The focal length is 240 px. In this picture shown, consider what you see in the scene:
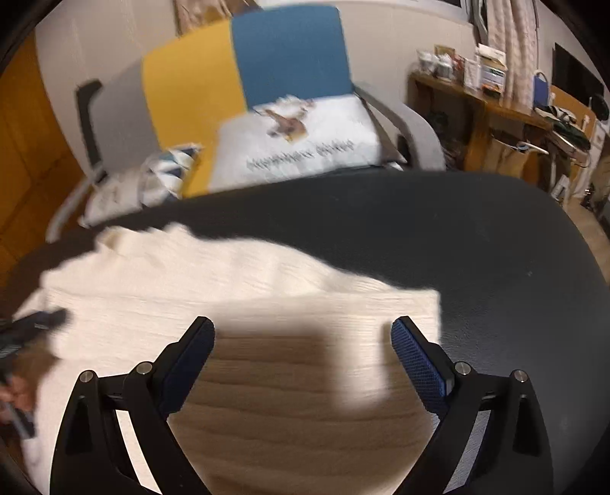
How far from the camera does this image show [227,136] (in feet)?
2.058

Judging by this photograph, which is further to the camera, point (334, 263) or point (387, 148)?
point (387, 148)

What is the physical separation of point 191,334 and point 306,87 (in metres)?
0.823

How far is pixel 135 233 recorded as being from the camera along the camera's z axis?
9.64 inches

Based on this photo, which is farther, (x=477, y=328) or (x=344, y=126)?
(x=344, y=126)

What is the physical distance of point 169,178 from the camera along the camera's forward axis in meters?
0.604

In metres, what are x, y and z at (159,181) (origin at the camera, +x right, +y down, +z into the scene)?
(-0.420, -0.218, 0.585)

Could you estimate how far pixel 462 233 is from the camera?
0.189m

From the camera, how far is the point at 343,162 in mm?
569

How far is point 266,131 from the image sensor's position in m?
0.577

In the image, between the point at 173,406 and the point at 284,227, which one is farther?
the point at 284,227

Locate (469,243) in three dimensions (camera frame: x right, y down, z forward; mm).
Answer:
(159, -11, 181)

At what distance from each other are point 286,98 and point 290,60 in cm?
15.8

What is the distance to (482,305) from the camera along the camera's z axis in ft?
0.462

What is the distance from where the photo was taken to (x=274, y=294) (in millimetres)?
167

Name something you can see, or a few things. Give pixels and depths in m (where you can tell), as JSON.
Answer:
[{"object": "table", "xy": [458, 236], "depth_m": 0.187}, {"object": "sweater", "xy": [229, 282], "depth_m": 0.180}, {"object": "cluttered wooden desk", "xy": [496, 107]}]

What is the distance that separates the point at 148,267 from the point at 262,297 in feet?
0.444

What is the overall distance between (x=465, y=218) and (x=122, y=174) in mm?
992
